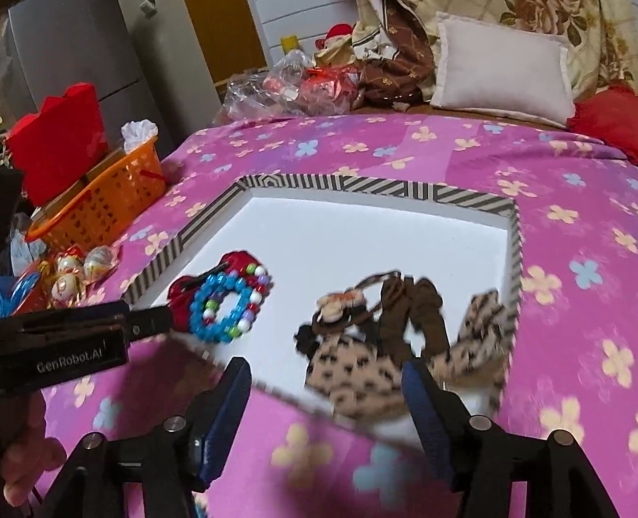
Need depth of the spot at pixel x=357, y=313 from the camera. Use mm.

Estimated at 202 mm.

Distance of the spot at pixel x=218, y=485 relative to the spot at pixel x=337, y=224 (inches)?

I'd say 10.3 in.

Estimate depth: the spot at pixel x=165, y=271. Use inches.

I'd estimate 12.1 in.

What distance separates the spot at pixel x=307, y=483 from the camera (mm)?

I'd say 140 mm.

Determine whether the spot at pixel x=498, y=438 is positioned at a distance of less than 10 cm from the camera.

Yes.

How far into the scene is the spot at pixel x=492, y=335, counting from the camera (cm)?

Maybe 15.5 cm.

